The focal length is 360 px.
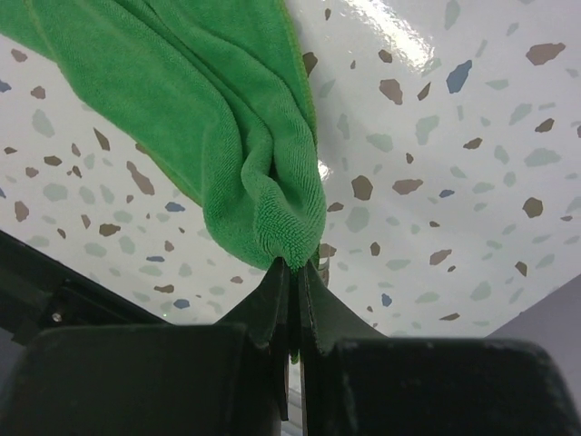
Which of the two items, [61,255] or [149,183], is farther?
[61,255]

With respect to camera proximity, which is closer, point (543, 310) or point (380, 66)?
point (380, 66)

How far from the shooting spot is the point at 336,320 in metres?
0.084

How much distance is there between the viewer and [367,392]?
0.100ft

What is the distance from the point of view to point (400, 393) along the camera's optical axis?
0.030 metres

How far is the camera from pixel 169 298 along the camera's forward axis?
340 millimetres

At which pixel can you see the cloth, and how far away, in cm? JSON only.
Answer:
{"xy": [231, 136], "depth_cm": 22.9}

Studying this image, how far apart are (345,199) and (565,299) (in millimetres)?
228

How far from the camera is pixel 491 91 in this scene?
9.42 inches

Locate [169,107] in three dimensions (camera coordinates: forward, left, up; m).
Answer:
(0.238, 0.086, 0.077)

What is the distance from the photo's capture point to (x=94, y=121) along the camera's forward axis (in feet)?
0.853

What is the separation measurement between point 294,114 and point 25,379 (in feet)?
0.686

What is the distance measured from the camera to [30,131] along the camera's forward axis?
0.266 m

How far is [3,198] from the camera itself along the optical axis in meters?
0.294

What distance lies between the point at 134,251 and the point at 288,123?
18.8cm

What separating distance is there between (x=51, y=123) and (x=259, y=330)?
27.3 centimetres

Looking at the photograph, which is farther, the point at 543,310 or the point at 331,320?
the point at 543,310

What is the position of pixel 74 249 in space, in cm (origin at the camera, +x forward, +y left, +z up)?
(31.7, 20.0, -2.3)
